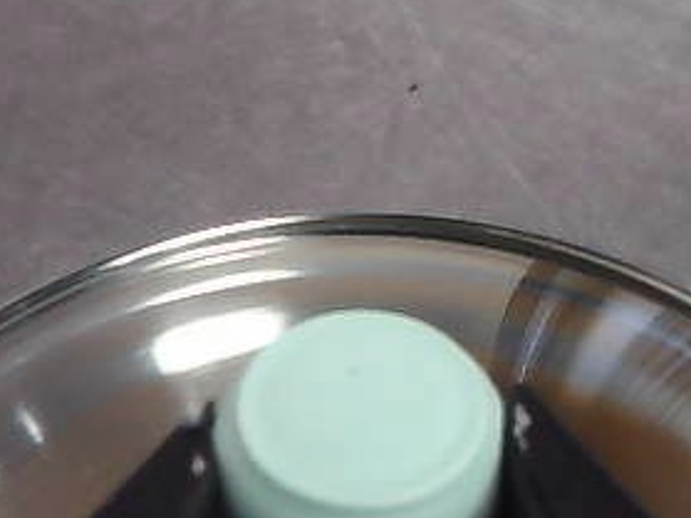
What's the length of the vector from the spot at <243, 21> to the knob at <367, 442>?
roughly 45.3 cm
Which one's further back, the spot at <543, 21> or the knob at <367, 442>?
the spot at <543, 21>
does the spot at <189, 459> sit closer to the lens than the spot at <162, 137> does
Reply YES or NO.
YES
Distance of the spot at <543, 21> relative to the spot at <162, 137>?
roughly 19.4 cm
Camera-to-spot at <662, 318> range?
roughly 16.8 cm
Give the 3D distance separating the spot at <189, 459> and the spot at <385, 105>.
roughly 38.5 cm
